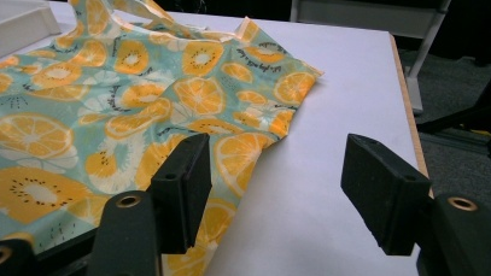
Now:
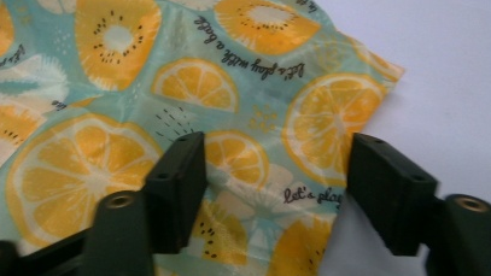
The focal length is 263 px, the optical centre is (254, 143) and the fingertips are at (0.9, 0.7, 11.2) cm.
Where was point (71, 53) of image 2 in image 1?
[178, 67]
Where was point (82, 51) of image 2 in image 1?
[184, 65]
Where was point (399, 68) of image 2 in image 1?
[322, 71]
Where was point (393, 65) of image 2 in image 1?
[318, 70]
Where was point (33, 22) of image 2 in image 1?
[160, 56]
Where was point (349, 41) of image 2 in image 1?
[298, 61]
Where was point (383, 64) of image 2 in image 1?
[314, 69]
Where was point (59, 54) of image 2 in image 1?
[171, 68]
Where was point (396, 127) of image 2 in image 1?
[322, 93]
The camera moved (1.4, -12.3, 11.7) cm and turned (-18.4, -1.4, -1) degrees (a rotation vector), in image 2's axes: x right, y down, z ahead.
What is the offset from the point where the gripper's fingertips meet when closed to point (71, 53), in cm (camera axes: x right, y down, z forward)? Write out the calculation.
In image 1: (178, 67)
Lens distortion: small
Corrected for the turn = (178, 67) rotated by (18.4, 1.4, 1) degrees = (175, -38)
Shift in x = 175 - 71 = 104 px
Pixels from centre = 175 - 254 = -79 px
Depth = (focal length · move right - pixels from centre · move ahead) / shift = (263 · 1.4 - (-79) · 11.7) / 104 = (368.2 - (-924.3)) / 104 = 1292.5 / 104 = 12.4 cm
Right of the camera = (x - centre x) · depth / focal length = (71 - 254) · 12.4 / 263 = -8.6 cm
Down from the camera = (y - centre y) · depth / focal length = (53 - 143) · 12.4 / 263 = -4.2 cm
Offset = (right, down, depth) - fingertips = (-8.6, -4.2, 12.4) - (0.9, 0.7, 11.2) = (-9.5, -4.9, 1.2) cm
Is that point where the fingertips would close? no
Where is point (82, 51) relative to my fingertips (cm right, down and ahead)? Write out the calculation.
In image 1: (184, 65)
Lens distortion: small
Corrected for the turn = (184, 65) rotated by (18.4, 1.4, 1) degrees = (182, -41)
Shift in x = 182 - 82 = 100 px
Pixels from centre = 182 - 254 = -72 px
Depth = (focal length · move right - pixels from centre · move ahead) / shift = (263 · 1.4 - (-72) · 11.7) / 100 = (368.2 - (-842.4)) / 100 = 1210.6 / 100 = 12.1 cm
Right of the camera = (x - centre x) · depth / focal length = (82 - 254) · 12.1 / 263 = -7.9 cm
Down from the camera = (y - centre y) · depth / focal length = (51 - 143) · 12.1 / 263 = -4.2 cm
Offset = (right, down, depth) - fingertips = (-7.9, -4.2, 12.1) - (0.9, 0.7, 11.2) = (-8.8, -4.9, 0.9) cm
Is that point where the fingertips would close? no
